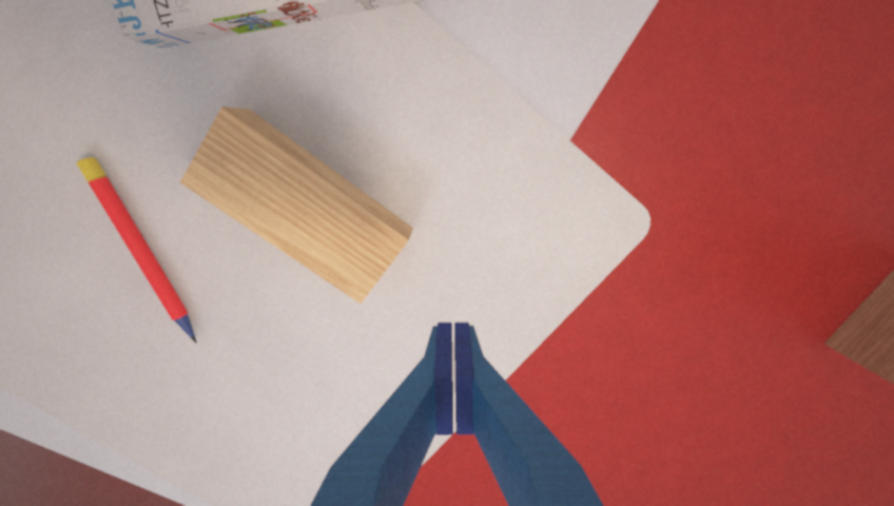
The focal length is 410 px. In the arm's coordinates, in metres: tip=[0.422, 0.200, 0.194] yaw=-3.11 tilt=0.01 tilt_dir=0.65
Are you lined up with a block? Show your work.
Block: pixel (295, 201)
Spot straight below the gripper: (452, 248)
Offset right in the image: about -0.089 m
Offset up in the image: about 0.037 m
Image right, in the arm's axes = (cos(yaw), sin(yaw)) = (cos(-3.11), sin(-3.11)) = (-1.000, -0.032)
Image up, in the arm's axes = (-sin(yaw), cos(yaw)) = (0.032, -1.000)
Move = offset right * image right + offset up * image up = -0.089 * (-1.000, -0.032) + 0.037 * (0.032, -1.000) = (0.090, -0.034) m
New position = tip + move = (0.422, 0.200) + (0.090, -0.034) = (0.512, 0.166) m
Distance to move = sqrt(0.090^2 + (-0.034)^2) = 0.096 m
Lined up (within 0.02 m)? 0.096 >= 0.02, so no
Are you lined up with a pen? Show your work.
Pen: pixel (135, 242)
Spot straight below the gripper: (452, 248)
Offset right in the image: about -0.203 m
Offset up in the image: about 0.008 m
Image right, in the arm's axes = (cos(yaw), sin(yaw)) = (cos(-3.11), sin(-3.11)) = (-1.000, -0.032)
Image up, in the arm's axes = (-sin(yaw), cos(yaw)) = (0.032, -1.000)
Move = offset right * image right + offset up * image up = -0.203 * (-1.000, -0.032) + 0.008 * (0.032, -1.000) = (0.203, -0.002) m
New position = tip + move = (0.422, 0.200) + (0.203, -0.002) = (0.625, 0.198) m
Distance to move = sqrt(0.203^2 + (-0.002)^2) = 0.203 m
Lined up (within 0.02 m)? 0.203 >= 0.02, so no
